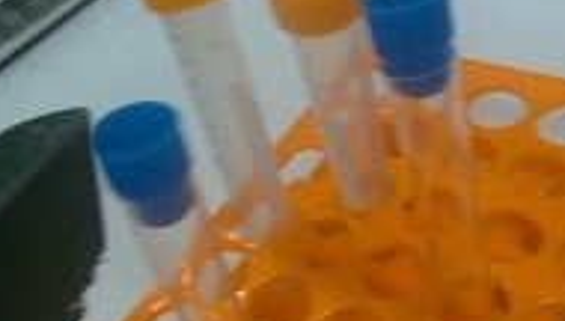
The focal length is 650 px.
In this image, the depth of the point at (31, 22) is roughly 40.7cm.
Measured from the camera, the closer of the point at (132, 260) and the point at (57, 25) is the point at (132, 260).
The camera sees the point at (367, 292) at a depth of 16.9cm.
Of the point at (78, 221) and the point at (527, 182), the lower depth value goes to the point at (78, 221).
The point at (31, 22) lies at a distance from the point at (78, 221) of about 35.4cm.
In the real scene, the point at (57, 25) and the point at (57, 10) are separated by 1.2cm, point to point.
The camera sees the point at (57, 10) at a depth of 41.5cm.
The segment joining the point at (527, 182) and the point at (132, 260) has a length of 16.0cm.
